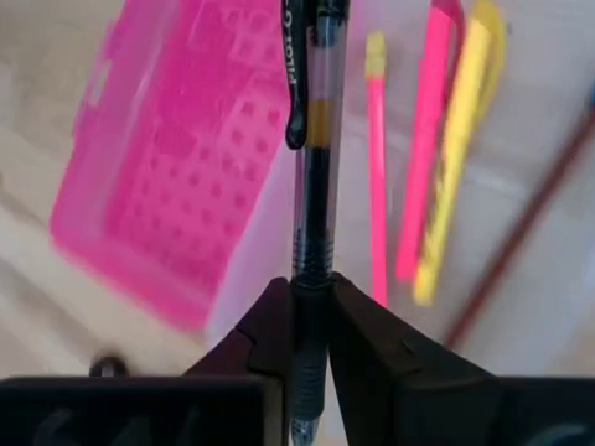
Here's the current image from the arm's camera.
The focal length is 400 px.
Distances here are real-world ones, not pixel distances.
**How far is the spot at pixel (120, 146) to the spot at pixel (572, 290)?**
25.1 centimetres

**What depth does the camera see the spot at pixel (120, 146) at?**
24.8 centimetres

**Is the distance from the camera to the spot at pixel (572, 290) greater than the distance to the spot at pixel (374, 343)? Answer yes or no.**
Yes

**What's the z-distance of the spot at pixel (112, 326) from the camera?**
25.2 centimetres

**Report the depth value at the spot at pixel (579, 288).**
17.6 centimetres

